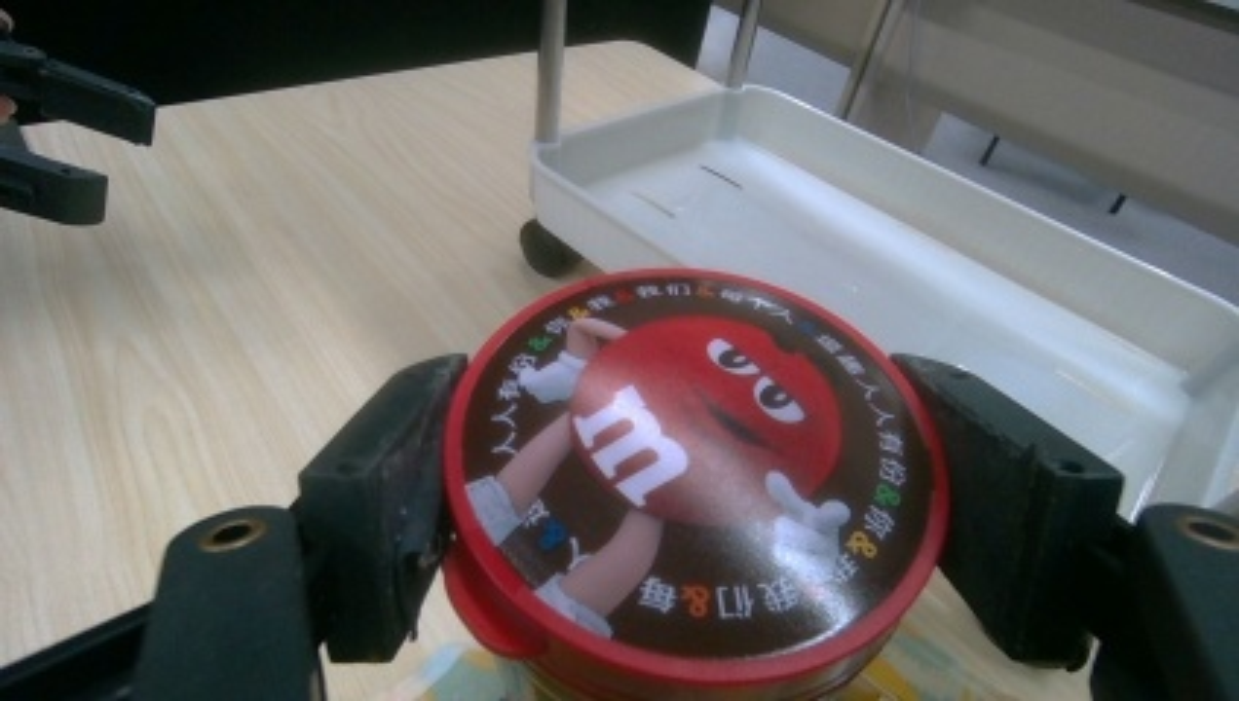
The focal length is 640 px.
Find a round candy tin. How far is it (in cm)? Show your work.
Location: (699, 477)
Endpoints: (448, 483), (945, 483)
Size in the image = 945 − 448 = 497 px
Real size ≈ 6.3 cm
Depth = focal length × real size ÷ size in the image = 640 × 6.3 ÷ 497 = 8.1 cm
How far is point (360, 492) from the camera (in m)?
0.064
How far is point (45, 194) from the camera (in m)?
0.238
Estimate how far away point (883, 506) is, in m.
0.078
